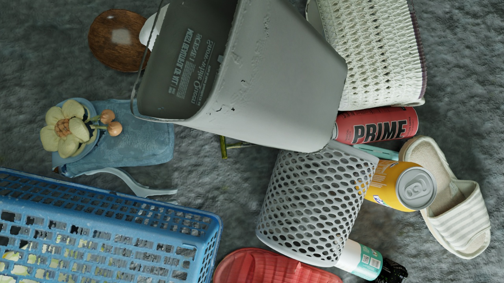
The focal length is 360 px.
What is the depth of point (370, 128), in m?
0.621
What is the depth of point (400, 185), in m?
0.577
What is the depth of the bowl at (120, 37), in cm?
61.0
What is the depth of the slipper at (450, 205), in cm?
67.3
